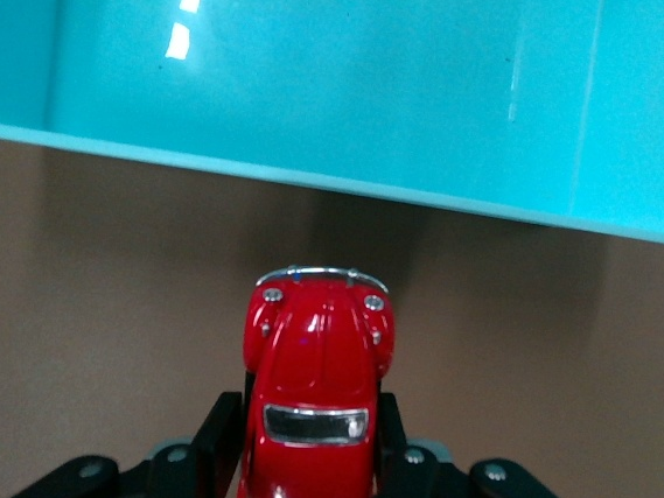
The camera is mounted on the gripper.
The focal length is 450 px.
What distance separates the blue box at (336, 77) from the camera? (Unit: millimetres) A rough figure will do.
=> Approx. 248 mm
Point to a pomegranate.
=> No pomegranate visible
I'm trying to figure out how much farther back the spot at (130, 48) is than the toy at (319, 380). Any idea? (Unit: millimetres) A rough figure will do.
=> Approx. 99 mm
